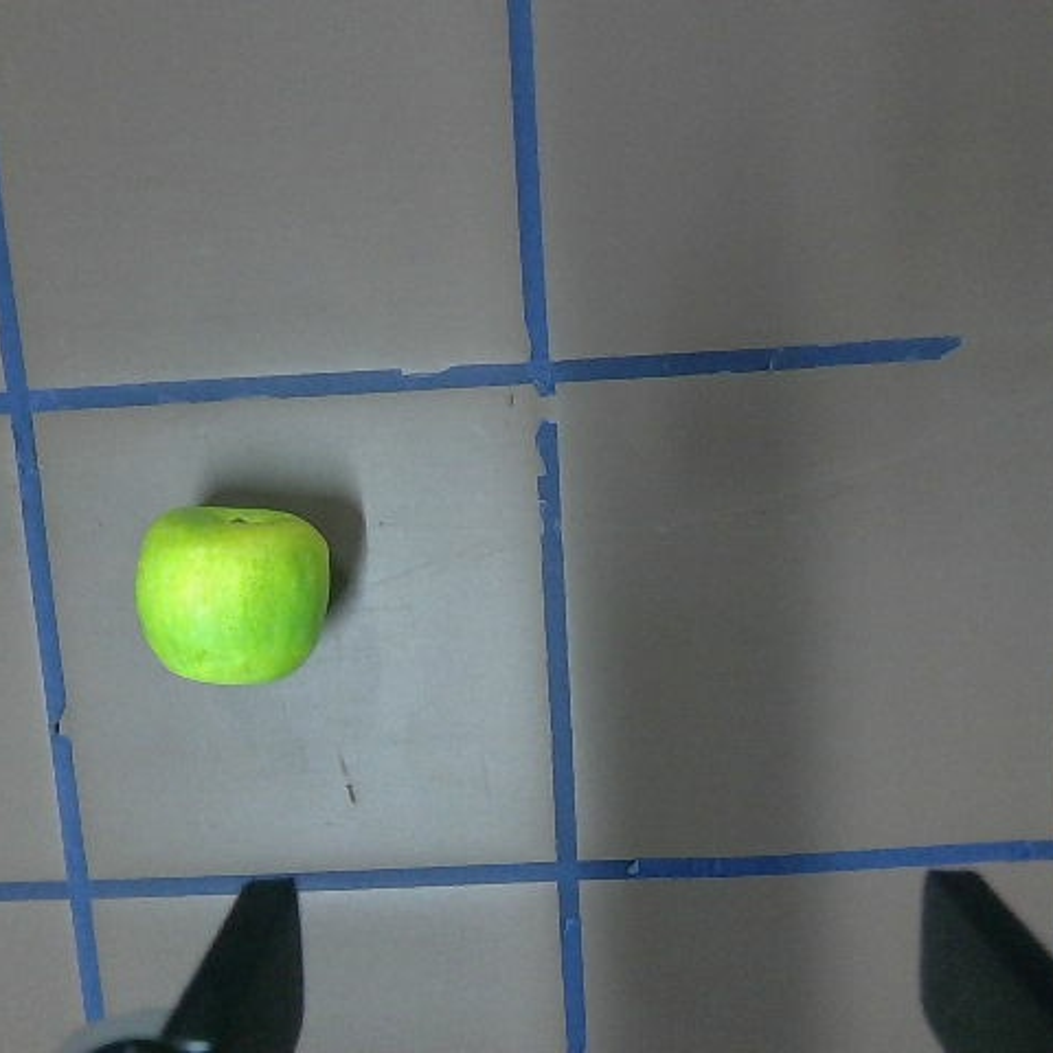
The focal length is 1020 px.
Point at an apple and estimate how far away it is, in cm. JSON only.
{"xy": [229, 580], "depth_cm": 39.8}
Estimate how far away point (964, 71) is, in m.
0.430
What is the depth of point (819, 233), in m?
0.442
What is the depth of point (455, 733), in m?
0.483
